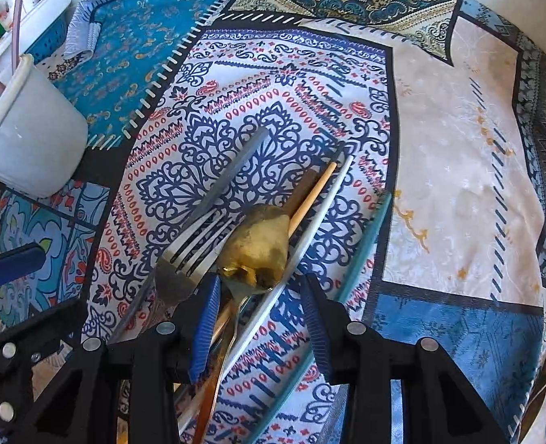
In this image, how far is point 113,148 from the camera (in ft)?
0.497

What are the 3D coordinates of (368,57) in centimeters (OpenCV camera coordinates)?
(8.1, -13.5, 16.4)

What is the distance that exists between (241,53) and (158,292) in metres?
0.181

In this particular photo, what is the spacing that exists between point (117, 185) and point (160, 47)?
0.146 metres

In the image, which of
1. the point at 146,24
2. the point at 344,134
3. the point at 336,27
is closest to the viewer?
the point at 344,134

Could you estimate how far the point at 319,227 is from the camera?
0.133 meters

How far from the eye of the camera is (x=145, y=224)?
0.138m

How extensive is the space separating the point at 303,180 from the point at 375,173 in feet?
0.146

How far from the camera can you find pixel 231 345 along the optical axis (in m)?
0.117

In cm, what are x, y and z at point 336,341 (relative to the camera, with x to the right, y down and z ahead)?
(2.2, 4.0, 7.5)

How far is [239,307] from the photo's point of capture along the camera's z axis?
120mm

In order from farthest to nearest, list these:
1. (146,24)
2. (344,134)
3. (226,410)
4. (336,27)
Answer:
(146,24), (336,27), (344,134), (226,410)

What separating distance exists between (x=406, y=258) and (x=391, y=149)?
0.222ft

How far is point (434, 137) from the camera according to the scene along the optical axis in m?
0.143

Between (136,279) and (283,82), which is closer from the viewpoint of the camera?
(136,279)

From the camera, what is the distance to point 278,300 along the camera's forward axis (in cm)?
12.6

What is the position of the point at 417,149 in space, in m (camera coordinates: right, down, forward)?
(0.096, -0.047, 0.141)

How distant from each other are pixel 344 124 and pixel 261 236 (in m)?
0.091

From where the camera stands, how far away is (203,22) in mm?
183

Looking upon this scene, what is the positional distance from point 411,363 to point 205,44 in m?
0.251

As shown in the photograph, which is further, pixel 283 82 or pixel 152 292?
pixel 283 82

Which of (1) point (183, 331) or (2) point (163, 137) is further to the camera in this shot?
(2) point (163, 137)

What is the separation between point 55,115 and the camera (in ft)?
0.371
